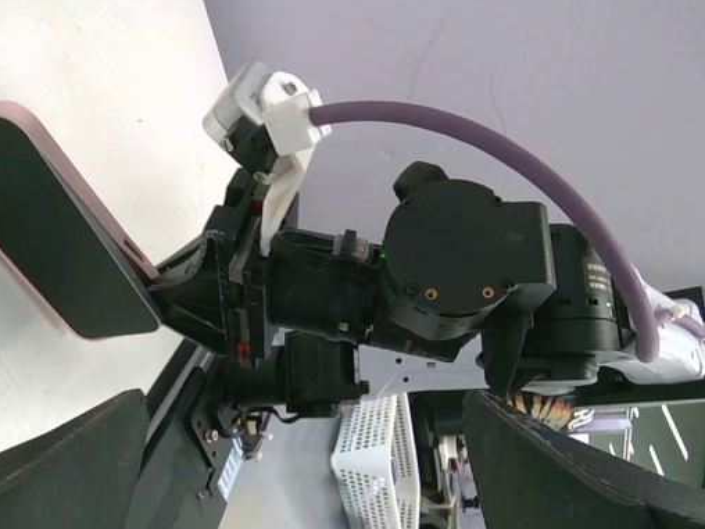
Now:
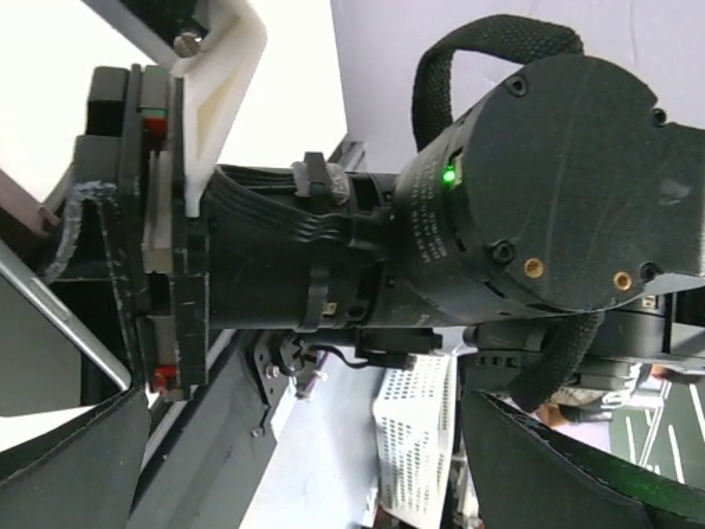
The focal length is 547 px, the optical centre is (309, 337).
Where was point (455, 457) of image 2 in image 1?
[440, 505]
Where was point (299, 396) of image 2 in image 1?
[246, 457]
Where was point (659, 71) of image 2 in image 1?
[524, 136]
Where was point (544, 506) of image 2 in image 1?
on the gripper
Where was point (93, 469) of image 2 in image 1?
on the gripper
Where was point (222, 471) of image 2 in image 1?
out of view
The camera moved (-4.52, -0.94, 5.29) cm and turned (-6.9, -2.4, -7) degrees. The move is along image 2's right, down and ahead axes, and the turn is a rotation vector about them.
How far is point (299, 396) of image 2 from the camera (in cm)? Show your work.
In image 1: (246, 457)
Lens distortion: small
Without the rotation = (246, 457) rotated by (6.9, 2.4, 7) degrees = (260, 382)
Parallax in x = 260 − 299 = -39 px
Pixels from centre = 260 − 309 = -49 px
Depth = (focal length × move right − pixels from centre × move ahead) ÷ parallax = (547 × (-4.52) − (-49) × 5.29) ÷ (-39) = (-2472.44 − (-259.21)) ÷ (-39) = -2213.23 ÷ (-39) = 56.7 cm
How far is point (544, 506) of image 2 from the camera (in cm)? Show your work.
In image 1: it moves with the camera, so can't triangulate
Depth ≈ 9.5 cm
